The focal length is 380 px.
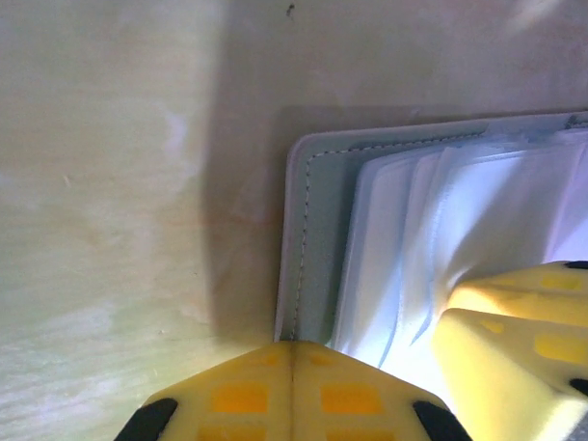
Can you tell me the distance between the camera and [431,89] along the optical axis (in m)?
0.088

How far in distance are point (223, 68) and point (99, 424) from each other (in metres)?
0.073

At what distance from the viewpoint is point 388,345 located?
0.108 m

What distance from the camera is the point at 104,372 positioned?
7.2cm

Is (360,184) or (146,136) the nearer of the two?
(146,136)

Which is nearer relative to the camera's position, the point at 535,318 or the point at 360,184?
the point at 360,184

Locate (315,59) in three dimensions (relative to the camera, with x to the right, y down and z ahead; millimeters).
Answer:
(4, -30, 70)

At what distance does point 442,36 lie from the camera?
8.4cm

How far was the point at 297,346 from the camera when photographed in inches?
3.37

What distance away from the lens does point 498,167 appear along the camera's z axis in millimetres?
105

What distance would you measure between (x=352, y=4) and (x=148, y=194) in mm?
50

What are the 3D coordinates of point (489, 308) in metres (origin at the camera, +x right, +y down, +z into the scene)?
(0.057, 0.026, 0.111)

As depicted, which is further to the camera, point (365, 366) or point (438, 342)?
point (438, 342)

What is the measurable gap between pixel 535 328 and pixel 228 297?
7.3 cm

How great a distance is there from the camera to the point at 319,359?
80 mm

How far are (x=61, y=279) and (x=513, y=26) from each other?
115 mm

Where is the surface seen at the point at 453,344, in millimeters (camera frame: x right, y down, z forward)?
(42, 32, 100)

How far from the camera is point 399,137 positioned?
86mm

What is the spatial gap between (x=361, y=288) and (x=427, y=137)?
0.039 meters

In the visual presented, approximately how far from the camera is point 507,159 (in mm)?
106

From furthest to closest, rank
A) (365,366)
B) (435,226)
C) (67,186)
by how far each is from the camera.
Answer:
(435,226), (365,366), (67,186)

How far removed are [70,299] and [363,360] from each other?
0.245 ft

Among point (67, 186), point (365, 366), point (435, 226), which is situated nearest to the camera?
point (67, 186)
